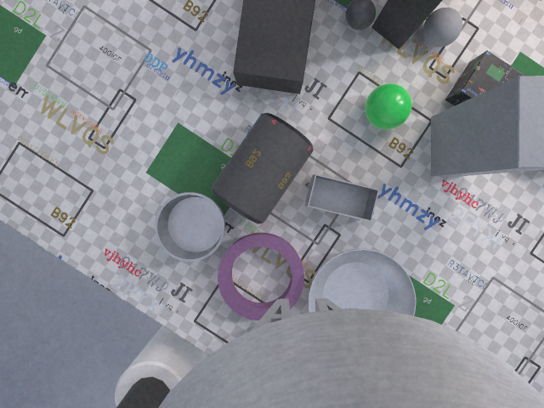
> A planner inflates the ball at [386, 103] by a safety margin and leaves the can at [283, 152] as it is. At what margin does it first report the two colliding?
76mm
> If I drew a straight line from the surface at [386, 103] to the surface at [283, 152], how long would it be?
131mm
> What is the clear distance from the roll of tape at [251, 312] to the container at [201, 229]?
11mm
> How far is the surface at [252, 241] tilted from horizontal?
0°
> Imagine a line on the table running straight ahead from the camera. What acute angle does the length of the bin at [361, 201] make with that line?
81°
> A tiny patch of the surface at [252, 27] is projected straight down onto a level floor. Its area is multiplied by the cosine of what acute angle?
0°
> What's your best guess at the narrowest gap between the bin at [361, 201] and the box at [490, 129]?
77mm
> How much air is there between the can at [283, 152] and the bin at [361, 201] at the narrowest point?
17mm
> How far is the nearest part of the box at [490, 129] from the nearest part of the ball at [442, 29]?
80mm
